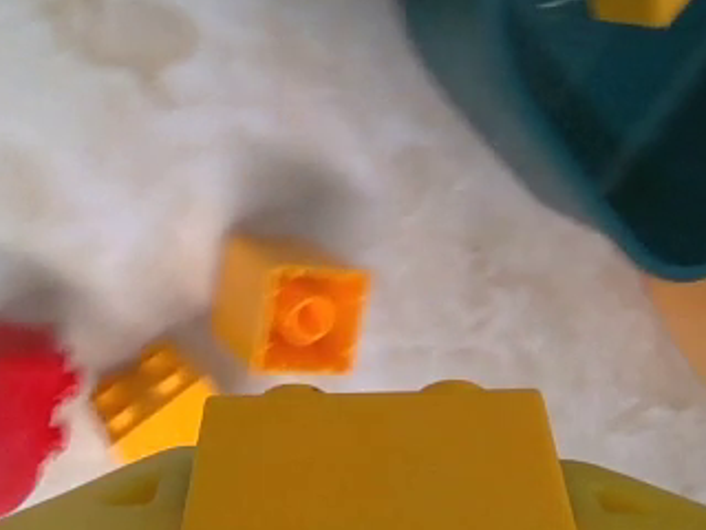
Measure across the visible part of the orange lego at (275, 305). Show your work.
True size ≈ 4.6 cm
Endpoints: (218, 295), (359, 322)
Size in the image = √((359 - 218)² + (322 - 295)²) = 144 px
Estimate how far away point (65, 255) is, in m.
0.252
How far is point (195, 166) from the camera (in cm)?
26.6
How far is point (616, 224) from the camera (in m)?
0.264
